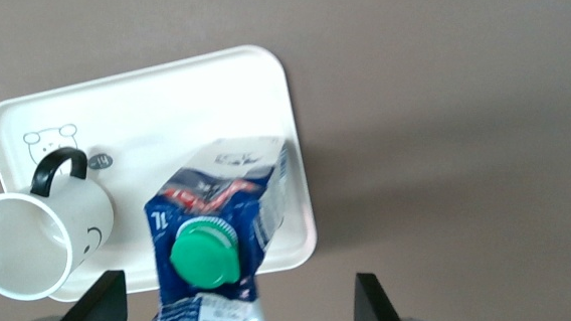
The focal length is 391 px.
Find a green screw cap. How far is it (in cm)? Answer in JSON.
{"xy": [204, 253], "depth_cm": 19.3}
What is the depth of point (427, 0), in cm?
34.4
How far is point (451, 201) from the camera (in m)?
0.371
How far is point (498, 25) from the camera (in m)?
0.342
